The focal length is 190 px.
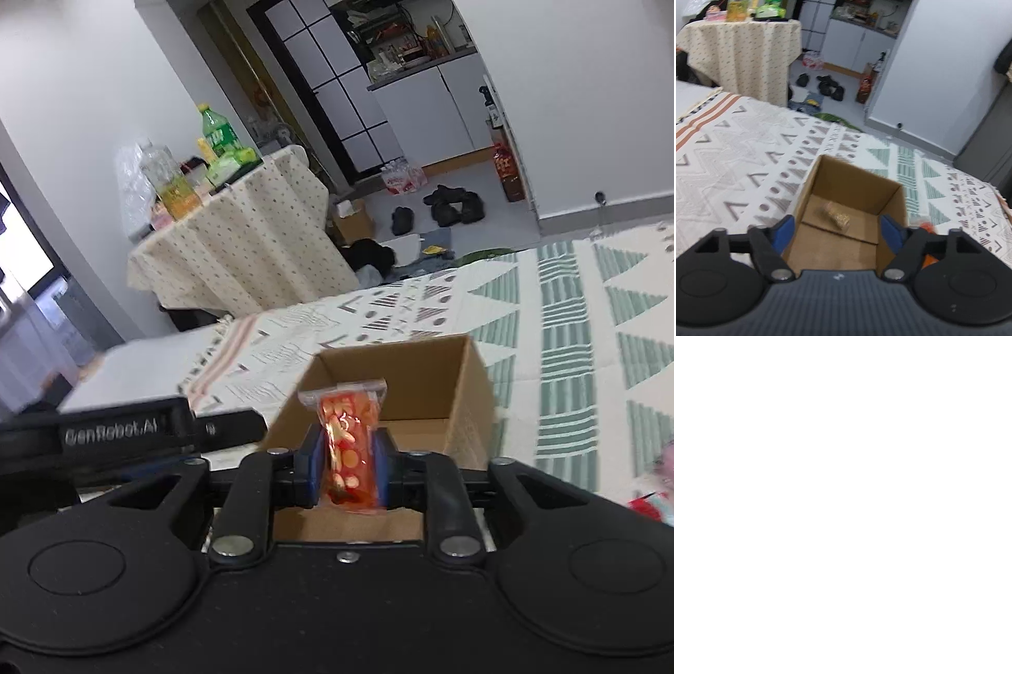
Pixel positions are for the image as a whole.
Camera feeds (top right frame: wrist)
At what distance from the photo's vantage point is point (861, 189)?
1.107 ft

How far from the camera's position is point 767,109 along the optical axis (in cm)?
52.9

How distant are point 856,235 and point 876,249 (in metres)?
0.044

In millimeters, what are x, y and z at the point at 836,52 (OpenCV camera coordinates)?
(-91, -1538, 2231)

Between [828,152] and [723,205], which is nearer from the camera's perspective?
[723,205]

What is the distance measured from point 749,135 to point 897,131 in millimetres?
1305

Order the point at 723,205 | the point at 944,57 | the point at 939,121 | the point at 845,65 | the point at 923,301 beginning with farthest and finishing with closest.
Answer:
the point at 845,65, the point at 939,121, the point at 944,57, the point at 723,205, the point at 923,301

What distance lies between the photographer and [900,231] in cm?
10.4

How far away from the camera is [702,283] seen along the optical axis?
4.2 cm

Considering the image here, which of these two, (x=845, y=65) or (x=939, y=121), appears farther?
(x=845, y=65)

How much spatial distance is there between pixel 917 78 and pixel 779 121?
1.153 m

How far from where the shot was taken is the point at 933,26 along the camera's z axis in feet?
3.098

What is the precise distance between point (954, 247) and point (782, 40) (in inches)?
32.53

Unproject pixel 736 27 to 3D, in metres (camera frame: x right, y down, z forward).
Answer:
(-0.367, -0.493, 0.450)

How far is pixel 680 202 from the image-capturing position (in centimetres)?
25.1

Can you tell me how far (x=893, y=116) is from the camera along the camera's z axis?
1484 millimetres

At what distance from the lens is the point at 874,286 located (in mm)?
53
